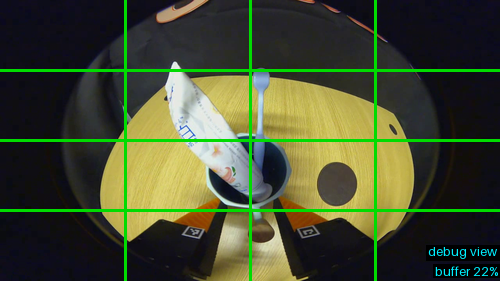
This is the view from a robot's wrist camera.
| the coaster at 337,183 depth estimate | 0.17 m |
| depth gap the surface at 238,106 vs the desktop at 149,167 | 0.11 m |
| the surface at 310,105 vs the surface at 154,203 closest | The surface at 154,203 |
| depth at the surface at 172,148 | 0.24 m |
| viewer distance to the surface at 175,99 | 0.08 m |
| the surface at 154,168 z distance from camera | 0.21 m |
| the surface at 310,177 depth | 0.18 m |
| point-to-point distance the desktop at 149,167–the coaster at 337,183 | 0.38 m |
